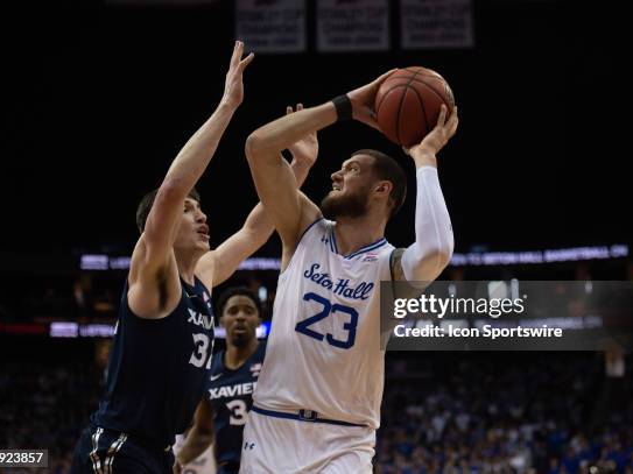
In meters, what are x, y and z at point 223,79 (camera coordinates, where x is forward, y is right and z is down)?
(25.53, -2.79, -4.71)

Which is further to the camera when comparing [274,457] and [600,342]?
[600,342]

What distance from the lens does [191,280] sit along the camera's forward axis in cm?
389

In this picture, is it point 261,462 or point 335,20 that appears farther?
point 335,20

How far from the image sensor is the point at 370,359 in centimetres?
367

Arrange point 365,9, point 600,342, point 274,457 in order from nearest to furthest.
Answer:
point 274,457 < point 365,9 < point 600,342

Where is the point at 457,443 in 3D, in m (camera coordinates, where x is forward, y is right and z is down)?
(20.33, 3.36, 4.92)

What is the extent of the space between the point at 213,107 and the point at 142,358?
22278 millimetres

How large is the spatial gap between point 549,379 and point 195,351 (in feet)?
70.9

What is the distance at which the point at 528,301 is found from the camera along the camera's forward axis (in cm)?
2310

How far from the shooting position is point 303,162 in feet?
14.2

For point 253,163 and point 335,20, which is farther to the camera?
point 335,20

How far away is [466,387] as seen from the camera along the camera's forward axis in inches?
964

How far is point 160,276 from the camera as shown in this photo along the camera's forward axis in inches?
135

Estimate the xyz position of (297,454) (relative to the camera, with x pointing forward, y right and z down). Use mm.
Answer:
(3504, -77, 896)

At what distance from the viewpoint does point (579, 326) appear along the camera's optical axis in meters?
21.8

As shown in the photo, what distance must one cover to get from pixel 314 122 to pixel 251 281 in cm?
2268

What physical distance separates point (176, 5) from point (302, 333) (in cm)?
1651

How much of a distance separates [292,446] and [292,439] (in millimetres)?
29

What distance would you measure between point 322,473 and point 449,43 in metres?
16.1

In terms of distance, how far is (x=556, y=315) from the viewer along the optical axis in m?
23.8

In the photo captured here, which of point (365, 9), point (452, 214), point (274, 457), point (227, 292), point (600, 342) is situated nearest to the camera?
point (274, 457)

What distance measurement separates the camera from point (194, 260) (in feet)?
12.9
